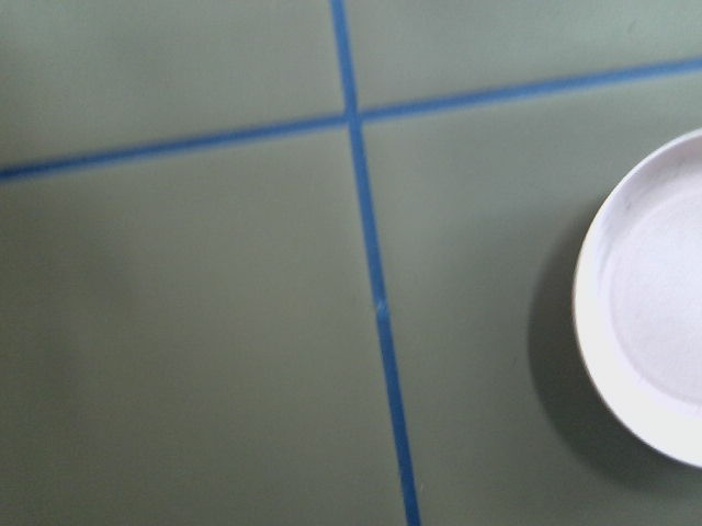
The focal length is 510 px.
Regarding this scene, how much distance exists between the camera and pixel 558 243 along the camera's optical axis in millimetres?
362

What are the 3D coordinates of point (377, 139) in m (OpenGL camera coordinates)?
(0.019, 0.090, -0.361)

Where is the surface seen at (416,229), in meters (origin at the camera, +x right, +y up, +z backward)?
(0.046, 0.026, -0.362)

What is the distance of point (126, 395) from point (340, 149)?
0.231 meters

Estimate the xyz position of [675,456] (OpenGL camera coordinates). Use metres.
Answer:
(0.214, -0.126, -0.336)

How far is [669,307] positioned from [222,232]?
0.320m

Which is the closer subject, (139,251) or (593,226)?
(593,226)

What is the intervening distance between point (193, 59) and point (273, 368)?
22.6 cm

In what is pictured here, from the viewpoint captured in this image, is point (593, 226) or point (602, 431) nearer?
point (593, 226)

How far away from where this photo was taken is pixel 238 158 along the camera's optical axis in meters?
0.362

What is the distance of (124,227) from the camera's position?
14.26 inches

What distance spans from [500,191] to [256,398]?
0.746 feet

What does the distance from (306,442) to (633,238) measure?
0.271 meters

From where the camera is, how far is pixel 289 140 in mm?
361

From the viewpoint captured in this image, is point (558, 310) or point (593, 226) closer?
point (593, 226)

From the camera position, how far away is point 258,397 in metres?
0.362

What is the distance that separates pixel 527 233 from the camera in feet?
1.186

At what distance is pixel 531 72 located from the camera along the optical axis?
36.1cm

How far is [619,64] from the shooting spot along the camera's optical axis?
1.183 ft

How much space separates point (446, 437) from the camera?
362 millimetres

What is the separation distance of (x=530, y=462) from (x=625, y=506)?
0.075 meters
